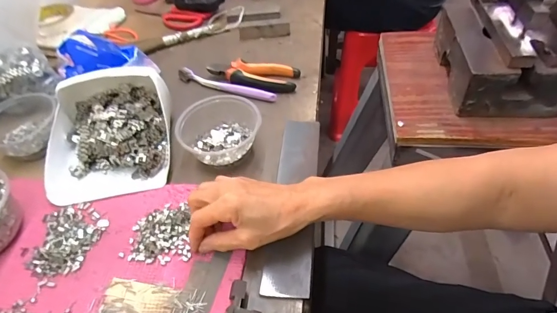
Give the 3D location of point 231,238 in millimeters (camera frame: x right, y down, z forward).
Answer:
(-46, 81, 350)

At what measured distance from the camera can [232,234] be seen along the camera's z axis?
1.151 feet

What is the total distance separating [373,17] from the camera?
1.079 metres

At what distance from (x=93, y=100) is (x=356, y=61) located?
0.972 m

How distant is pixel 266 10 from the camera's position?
2.387ft

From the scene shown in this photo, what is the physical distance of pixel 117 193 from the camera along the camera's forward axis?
444mm

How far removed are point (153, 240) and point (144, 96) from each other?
0.222 meters

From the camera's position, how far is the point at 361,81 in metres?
1.566

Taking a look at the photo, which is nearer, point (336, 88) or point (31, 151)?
point (31, 151)

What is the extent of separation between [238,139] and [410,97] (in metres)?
0.298

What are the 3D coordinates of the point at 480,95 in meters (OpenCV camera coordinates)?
(0.291, -0.087, 0.510)

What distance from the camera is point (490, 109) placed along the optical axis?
0.524 meters

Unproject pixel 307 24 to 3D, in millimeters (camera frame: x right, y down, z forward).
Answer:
(57, -257, 694)

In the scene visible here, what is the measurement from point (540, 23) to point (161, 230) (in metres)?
0.539

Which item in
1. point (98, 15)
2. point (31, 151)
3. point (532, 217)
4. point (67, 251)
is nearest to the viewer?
point (532, 217)

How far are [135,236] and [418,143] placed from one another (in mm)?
408

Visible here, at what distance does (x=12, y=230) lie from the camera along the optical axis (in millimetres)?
395

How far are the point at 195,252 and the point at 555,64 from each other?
0.524 meters

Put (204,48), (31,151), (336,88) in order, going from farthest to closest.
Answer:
(336,88) > (204,48) > (31,151)

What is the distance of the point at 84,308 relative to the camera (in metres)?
0.348

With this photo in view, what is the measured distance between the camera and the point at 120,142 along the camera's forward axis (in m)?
0.450

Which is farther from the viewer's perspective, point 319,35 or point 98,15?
point 98,15

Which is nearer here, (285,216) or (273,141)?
(285,216)
